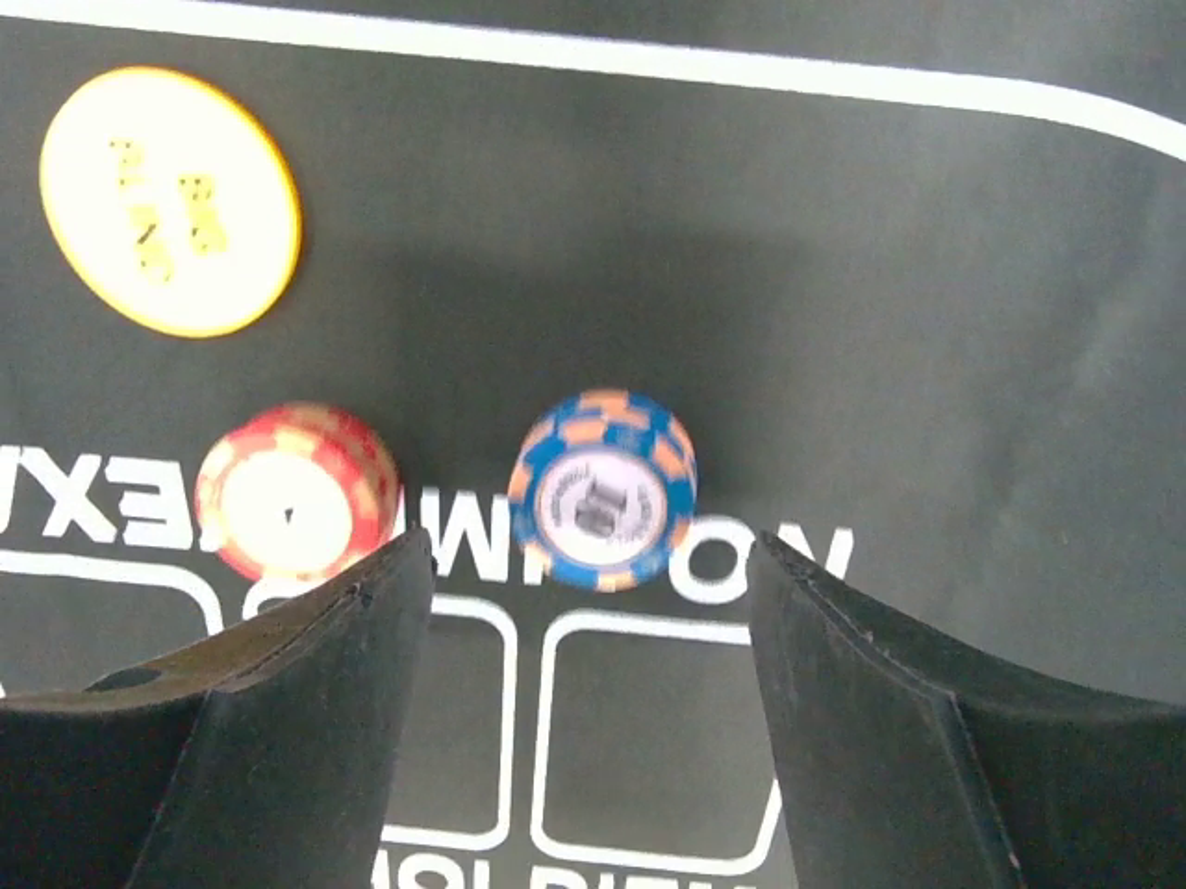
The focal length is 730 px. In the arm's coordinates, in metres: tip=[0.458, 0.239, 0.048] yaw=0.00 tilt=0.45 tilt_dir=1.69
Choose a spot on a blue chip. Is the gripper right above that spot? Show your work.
Blue chip: at (605, 488)
Where the gripper would land: (589, 528)
Error right in the picture ~ 0.004 m
Error up in the picture ~ 0.010 m
Picture right, in the arm's axes = (cos(yaw), sin(yaw)) = (cos(0.00), sin(0.00)) = (1.000, 0.000)
Picture up, in the arm's axes = (-sin(yaw), cos(yaw)) = (0.000, 1.000)
Move = error right * picture right + error up * picture up = 0.004 * (1.000, 0.000) + 0.010 * (0.000, 1.000) = (0.004, 0.010) m
New position = tip + move = (0.458, 0.239) + (0.004, 0.010) = (0.462, 0.249) m
Length of the move = sqrt(0.004**2 + 0.010**2) = 0.011 m
Lined up (within 0.02 m)? 0.011 < 0.02, so yes
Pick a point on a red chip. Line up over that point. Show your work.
Red chip: at (295, 489)
Where the gripper would land: (589, 528)
Error right in the picture ~ -0.061 m
Error up in the picture ~ 0.009 m
Picture right, in the arm's axes = (cos(yaw), sin(yaw)) = (cos(0.00), sin(0.00)) = (1.000, 0.000)
Picture up, in the arm's axes = (-sin(yaw), cos(yaw)) = (0.000, 1.000)
Move = error right * picture right + error up * picture up = -0.061 * (1.000, 0.000) + 0.009 * (0.000, 1.000) = (-0.061, 0.009) m
New position = tip + move = (0.458, 0.239) + (-0.061, 0.009) = (0.397, 0.248) m
Length of the move = sqrt((-0.061)**2 + 0.009**2) = 0.062 m
Lined up to begin with (within 0.02 m)? 0.062 >= 0.02, so no
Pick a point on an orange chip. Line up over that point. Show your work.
Orange chip: at (169, 200)
Where the gripper would land: (589, 528)
Error right in the picture ~ -0.082 m
Error up in the picture ~ 0.066 m
Picture right, in the arm's axes = (cos(yaw), sin(yaw)) = (cos(0.00), sin(0.00)) = (1.000, 0.000)
Picture up, in the arm's axes = (-sin(yaw), cos(yaw)) = (0.000, 1.000)
Move = error right * picture right + error up * picture up = -0.082 * (1.000, 0.000) + 0.066 * (0.000, 1.000) = (-0.082, 0.066) m
New position = tip + move = (0.458, 0.239) + (-0.082, 0.066) = (0.376, 0.305) m
Length of the move = sqrt((-0.082)**2 + 0.066**2) = 0.105 m
Lined up to begin with (within 0.02 m)? 0.105 >= 0.02, so no
